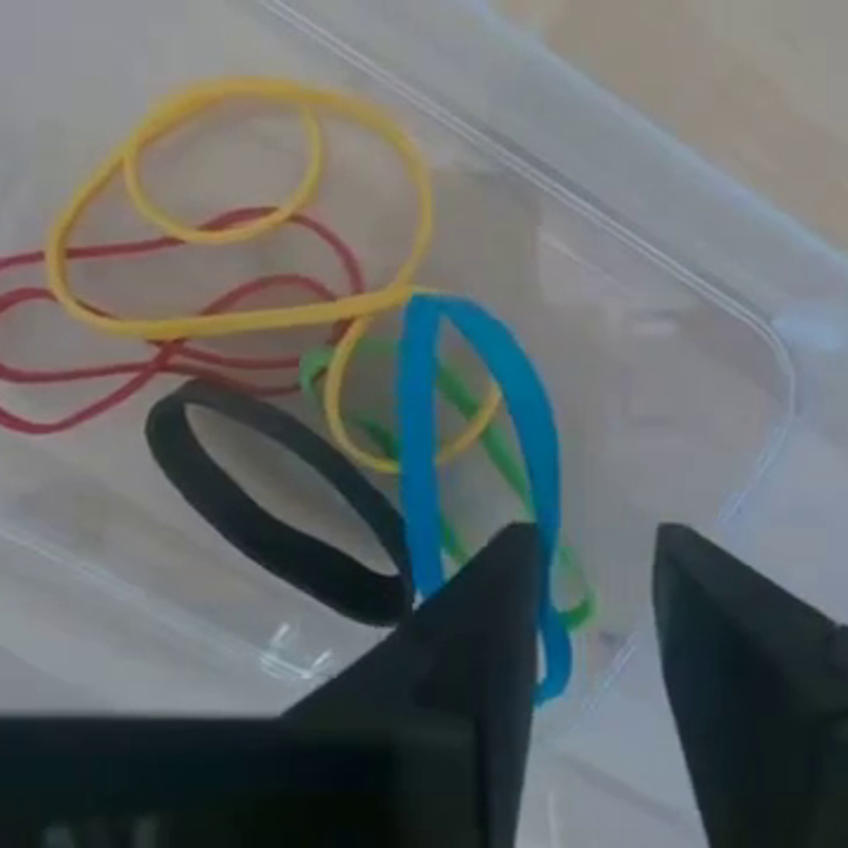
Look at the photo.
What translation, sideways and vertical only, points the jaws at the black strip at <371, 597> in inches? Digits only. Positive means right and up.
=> (-1.5, -1.0)
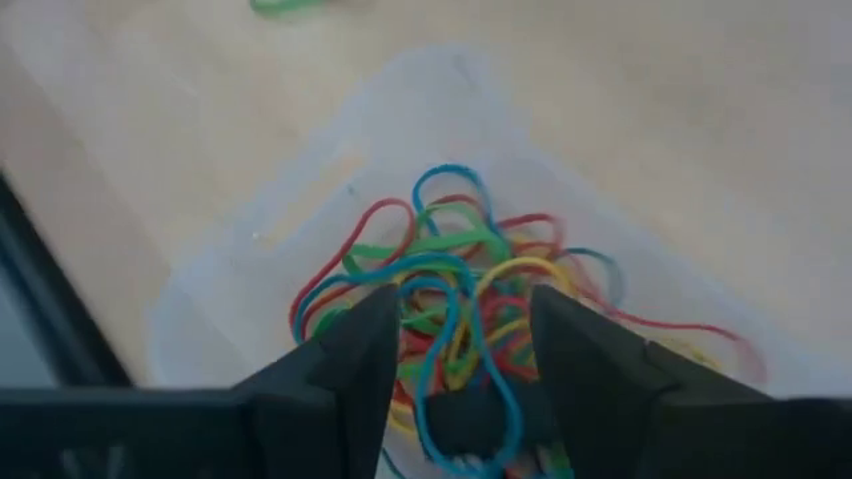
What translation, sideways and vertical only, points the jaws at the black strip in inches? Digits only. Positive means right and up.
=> (-7.0, -2.9)
